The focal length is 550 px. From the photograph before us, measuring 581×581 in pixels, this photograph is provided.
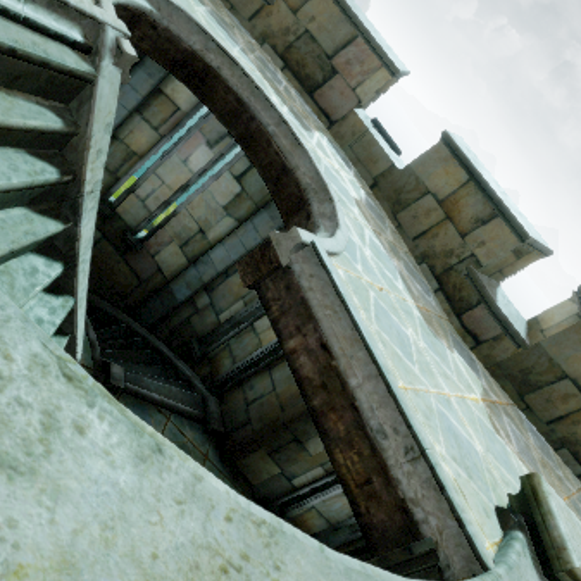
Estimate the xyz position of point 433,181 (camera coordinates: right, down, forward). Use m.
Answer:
(2.13, -1.69, 9.02)

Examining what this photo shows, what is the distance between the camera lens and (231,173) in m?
10.3

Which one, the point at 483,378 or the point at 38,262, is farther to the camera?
the point at 483,378

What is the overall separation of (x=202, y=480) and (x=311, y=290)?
9.23ft

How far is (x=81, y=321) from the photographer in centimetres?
462

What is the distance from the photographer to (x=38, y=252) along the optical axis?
390 cm

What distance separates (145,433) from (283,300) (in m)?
3.03

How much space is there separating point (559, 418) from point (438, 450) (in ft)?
15.3

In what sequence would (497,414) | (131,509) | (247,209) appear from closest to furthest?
1. (131,509)
2. (497,414)
3. (247,209)

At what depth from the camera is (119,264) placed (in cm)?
1136

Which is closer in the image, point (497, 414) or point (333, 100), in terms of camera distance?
point (497, 414)

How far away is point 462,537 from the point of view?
378cm

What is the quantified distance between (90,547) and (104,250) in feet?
34.9

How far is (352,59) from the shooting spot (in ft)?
30.4

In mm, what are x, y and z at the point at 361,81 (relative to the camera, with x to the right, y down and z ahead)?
(1097, -3451, 9356)

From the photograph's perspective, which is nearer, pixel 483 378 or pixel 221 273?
pixel 483 378

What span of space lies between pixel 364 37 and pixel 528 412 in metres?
6.19

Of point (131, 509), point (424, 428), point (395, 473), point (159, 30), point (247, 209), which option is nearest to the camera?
point (131, 509)

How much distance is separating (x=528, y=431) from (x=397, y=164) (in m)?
4.42

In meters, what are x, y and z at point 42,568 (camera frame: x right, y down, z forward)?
(-0.59, 0.66, 1.24)

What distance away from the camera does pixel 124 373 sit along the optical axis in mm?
8682

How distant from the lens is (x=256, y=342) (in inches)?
398

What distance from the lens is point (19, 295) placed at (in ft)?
11.6
